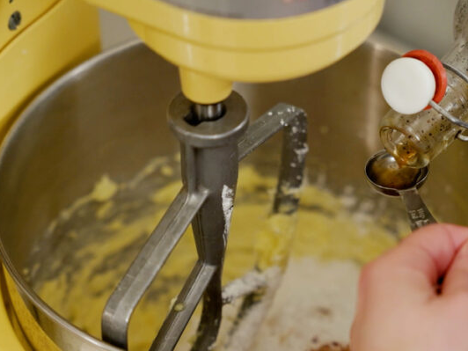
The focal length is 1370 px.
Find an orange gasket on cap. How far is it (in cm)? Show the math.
Location: (434, 70)
Endpoints: (420, 50), (444, 96)
Span in pixels = √((444 - 420)² + (96 - 50)²) = 52 px
Physical span ≈ 2.0 cm
Distance = focal length · physical span / span in pixels = 1370 · 2.0 / 52 = 52.7 cm
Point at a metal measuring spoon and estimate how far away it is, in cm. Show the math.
Location: (399, 186)
Endpoints: (374, 155), (433, 223)
Span in pixels = √((433 - 374)² + (223 - 155)²) = 90 px
Physical span ≈ 3.9 cm
Distance = focal length · physical span / span in pixels = 1370 · 3.9 / 90 = 59.4 cm
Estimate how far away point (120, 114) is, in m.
0.660
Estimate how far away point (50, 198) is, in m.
0.642
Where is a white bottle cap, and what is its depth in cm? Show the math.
Location: (408, 85)
Endpoints: (398, 58), (417, 112)
Span in pixels = √((417 - 398)² + (112 - 58)²) = 57 px
Physical span ≈ 2.1 cm
Distance = focal length · physical span / span in pixels = 1370 · 2.1 / 57 = 50.5 cm
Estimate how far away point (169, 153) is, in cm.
70.0
